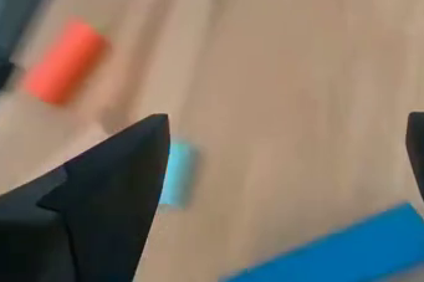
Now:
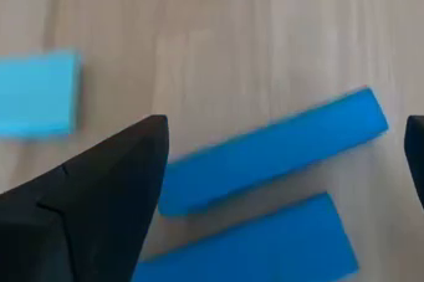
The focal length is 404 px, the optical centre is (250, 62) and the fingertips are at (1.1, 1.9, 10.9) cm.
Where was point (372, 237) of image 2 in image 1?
out of view
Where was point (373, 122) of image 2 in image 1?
[420, 243]
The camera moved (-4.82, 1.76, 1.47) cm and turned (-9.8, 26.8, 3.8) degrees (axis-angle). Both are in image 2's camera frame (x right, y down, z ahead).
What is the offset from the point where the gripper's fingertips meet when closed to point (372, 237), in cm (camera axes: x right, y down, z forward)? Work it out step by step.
Same point in image 1: out of view, so can't triangulate
Depth by eye ≈ 13.4 cm
Right of the camera = (x - centre x) × depth / focal length = (372 - 250) × 13.4 / 404 = 4.0 cm
Down from the camera = (y - centre y) × depth / focal length = (237 - 62) × 13.4 / 404 = 5.8 cm
Offset = (right, down, depth) - fingertips = (4.0, 5.8, 13.4) - (1.1, 1.9, 10.9) = (2.9, 3.9, 2.5) cm
Between the fingers? no
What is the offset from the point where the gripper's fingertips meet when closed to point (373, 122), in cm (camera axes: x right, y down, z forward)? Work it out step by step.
Same point in image 1: (420, 243)
Lens distortion: small
Without the rotation = (420, 243) rotated by (9.8, -26.8, -3.8) degrees = (226, 150)
Shift in x = 226 - 373 = -147 px
Pixels from centre = 226 - 250 = -24 px
Depth = (focal length × move right - pixels from centre × move ahead) / shift = (404 × (-4.82) - (-24) × 1.47) / (-147) = (-1947.28 - (-35.28)) / (-147) = -1912 / (-147) = 13.0 cm
Right of the camera = (x - centre x) × depth / focal length = (373 - 250) × 13.0 / 404 = 4.0 cm
Down from the camera = (y - centre y) × depth / focal length = (122 - 62) × 13.0 / 404 = 1.9 cm
Offset = (right, down, depth) - fingertips = (4.0, 1.9, 13.0) - (1.1, 1.9, 10.9) = (2.9, 0.0, 2.1) cm
Between the fingers? no
